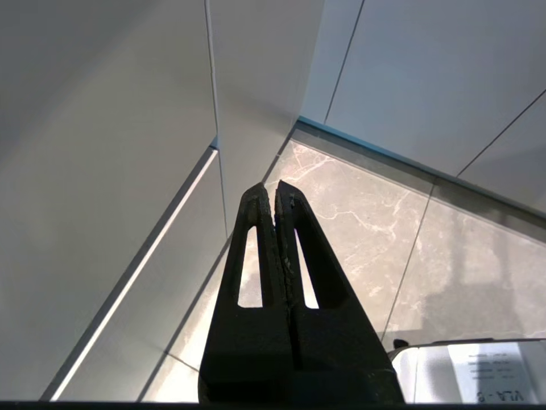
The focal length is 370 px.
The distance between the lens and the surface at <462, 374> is 56 centimeters.
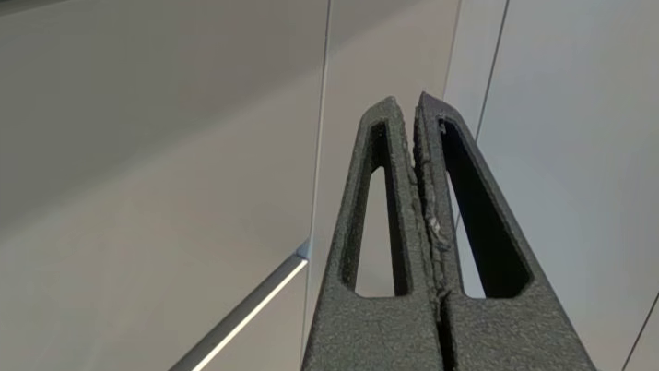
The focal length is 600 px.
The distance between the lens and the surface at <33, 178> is 33 centimeters.
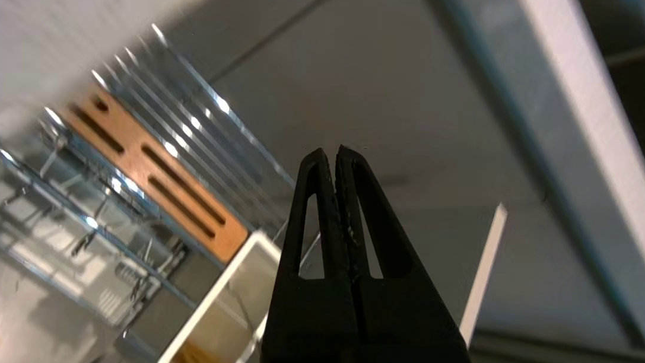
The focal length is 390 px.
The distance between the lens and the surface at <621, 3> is 66 centimeters.
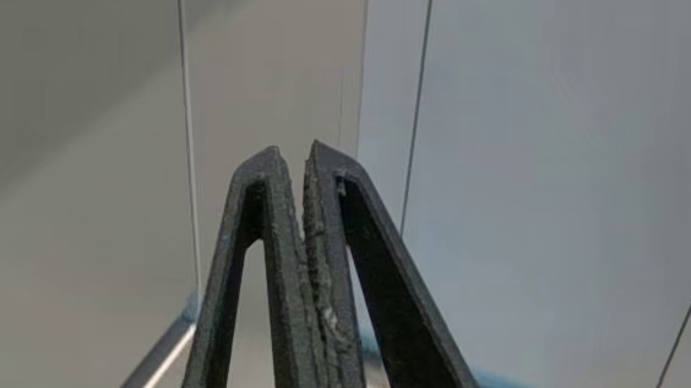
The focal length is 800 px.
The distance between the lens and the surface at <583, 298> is 96 centimeters.
